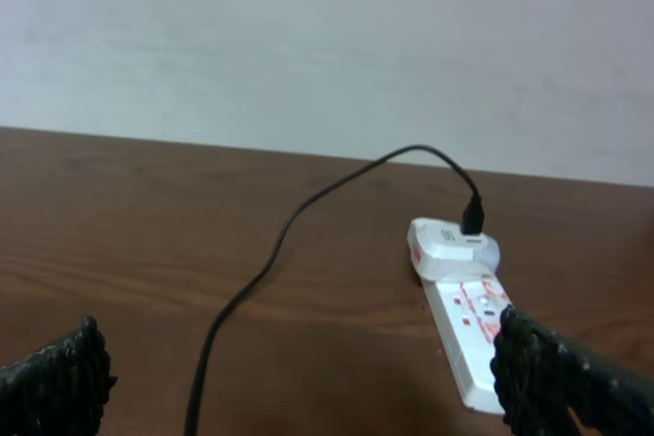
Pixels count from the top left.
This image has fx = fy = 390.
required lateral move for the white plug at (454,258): right
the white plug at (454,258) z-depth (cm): 32.5
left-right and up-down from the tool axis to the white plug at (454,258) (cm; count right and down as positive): (13.3, 9.6)
